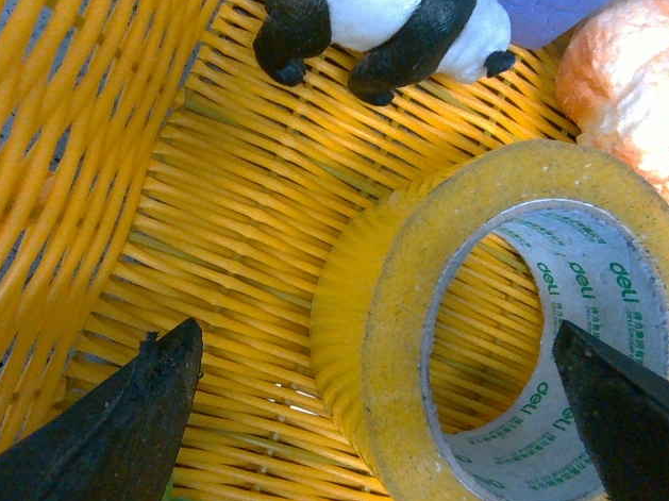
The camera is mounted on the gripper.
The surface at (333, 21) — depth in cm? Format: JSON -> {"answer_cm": 11.1}
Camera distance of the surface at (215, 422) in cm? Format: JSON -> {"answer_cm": 12.6}
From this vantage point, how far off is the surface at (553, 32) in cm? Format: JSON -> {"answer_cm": 15.0}
